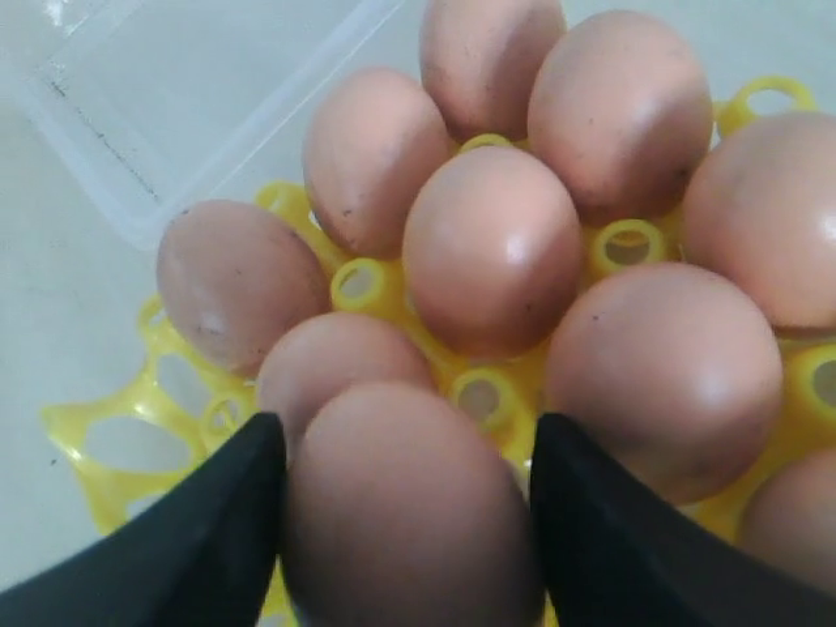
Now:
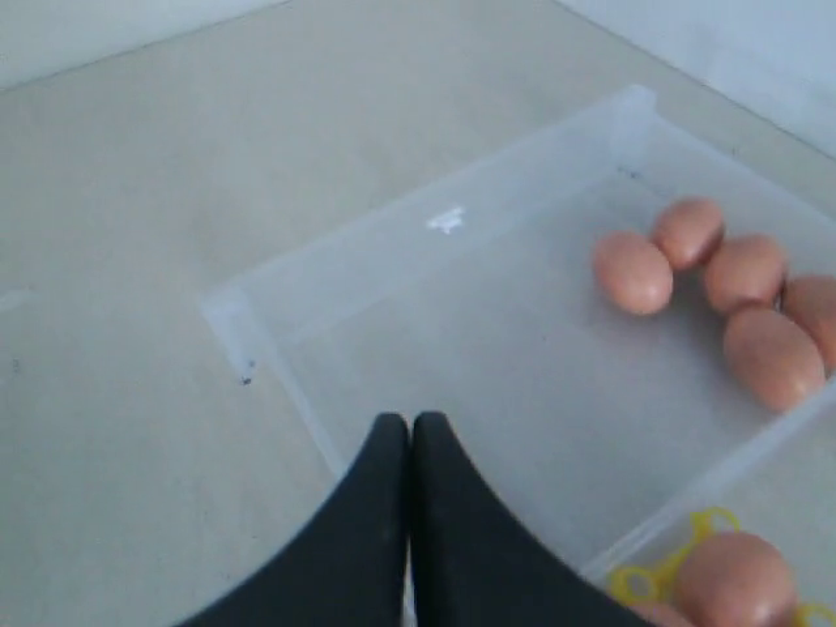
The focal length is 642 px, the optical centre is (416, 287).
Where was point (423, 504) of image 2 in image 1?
on the gripper
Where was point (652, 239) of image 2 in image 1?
out of view
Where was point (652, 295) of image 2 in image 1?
out of view
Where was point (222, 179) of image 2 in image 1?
out of view
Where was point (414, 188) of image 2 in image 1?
out of view
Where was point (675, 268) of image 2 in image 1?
out of view
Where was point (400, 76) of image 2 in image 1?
out of view
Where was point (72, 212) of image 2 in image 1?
out of view
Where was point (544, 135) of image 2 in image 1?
out of view
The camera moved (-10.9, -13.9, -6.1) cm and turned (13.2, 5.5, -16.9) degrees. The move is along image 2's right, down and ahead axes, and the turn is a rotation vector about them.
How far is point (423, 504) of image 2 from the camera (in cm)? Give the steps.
Match in image 1: it moves with the camera, so can't triangulate
Depth by eye: about 9.0 cm
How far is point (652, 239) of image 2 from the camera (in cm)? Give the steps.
Match in image 1: out of view, so can't triangulate
Depth by eye: about 42.1 cm
